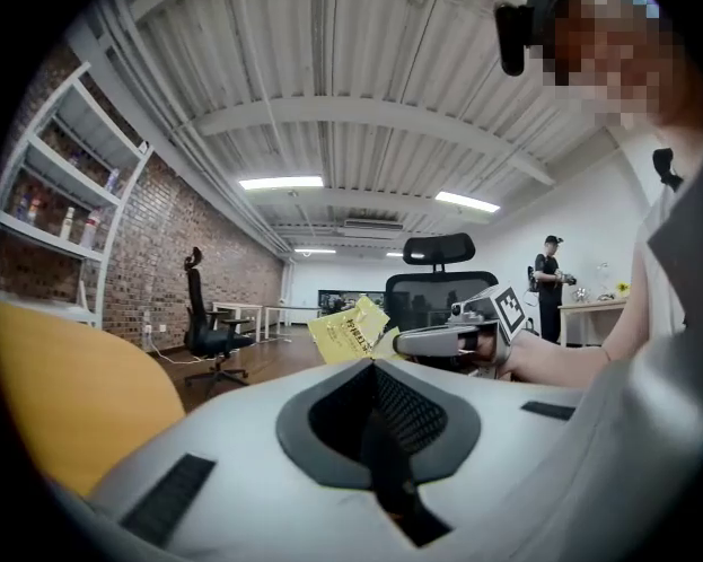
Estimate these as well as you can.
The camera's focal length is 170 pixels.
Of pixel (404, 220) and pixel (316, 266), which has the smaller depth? Pixel (404, 220)
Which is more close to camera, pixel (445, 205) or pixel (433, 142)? Pixel (433, 142)
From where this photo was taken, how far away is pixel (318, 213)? Approx. 12.9 ft
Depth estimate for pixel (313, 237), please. Approx. 15.5 ft
